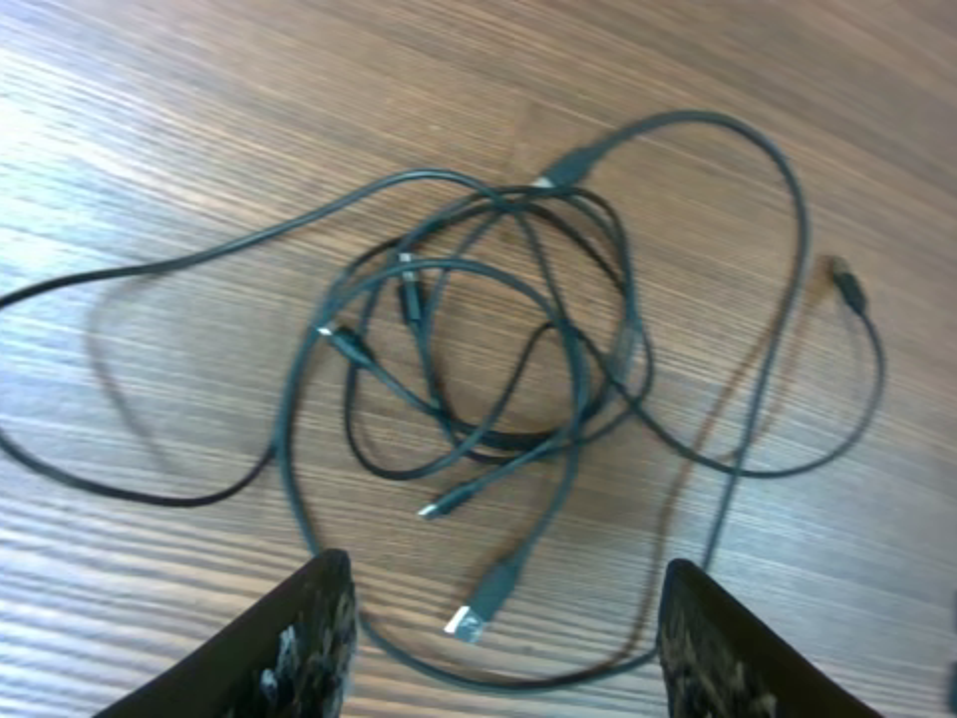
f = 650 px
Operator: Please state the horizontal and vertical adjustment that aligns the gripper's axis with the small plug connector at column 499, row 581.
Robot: left by 0.7 centimeters; down by 14.3 centimeters
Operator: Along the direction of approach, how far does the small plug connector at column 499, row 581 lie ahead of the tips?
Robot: 14.5 centimeters
